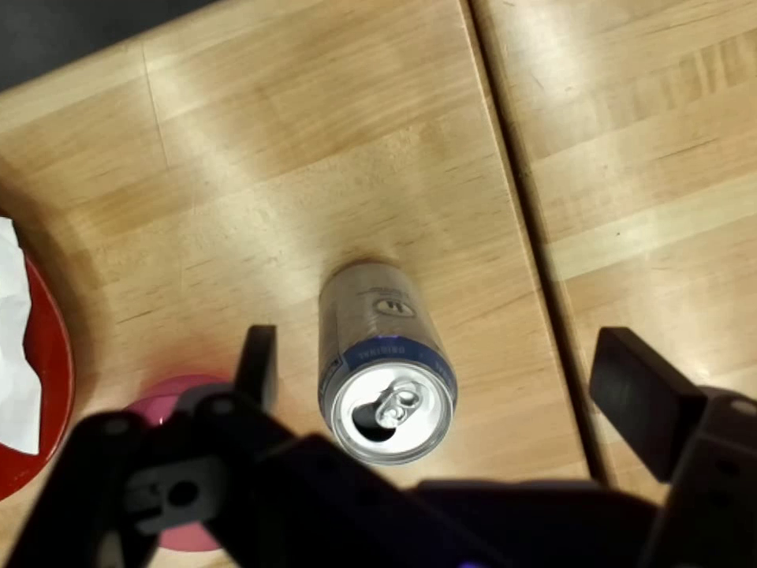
**If the robot turned its wrist camera as little as possible so that the pink bowl at (158, 404) ended up dead centre, would it turn right or left?**
Left

**Is a right pan the correct fix for the pink bowl at (158, 404) being off-centre?**
No

